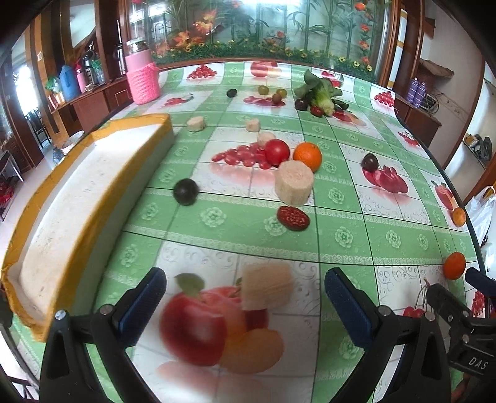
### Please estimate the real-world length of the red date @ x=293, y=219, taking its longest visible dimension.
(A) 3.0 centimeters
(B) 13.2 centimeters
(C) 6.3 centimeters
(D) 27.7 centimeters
(A)

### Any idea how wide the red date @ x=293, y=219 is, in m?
0.019 meters

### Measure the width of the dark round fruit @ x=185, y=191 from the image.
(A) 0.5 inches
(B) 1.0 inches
(B)

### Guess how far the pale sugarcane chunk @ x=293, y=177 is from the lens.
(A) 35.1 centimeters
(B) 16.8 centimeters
(B)

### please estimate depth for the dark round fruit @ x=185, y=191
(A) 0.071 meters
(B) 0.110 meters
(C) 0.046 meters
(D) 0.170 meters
(D)

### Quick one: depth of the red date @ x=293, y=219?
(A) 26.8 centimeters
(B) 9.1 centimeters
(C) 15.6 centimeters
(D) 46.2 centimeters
(C)

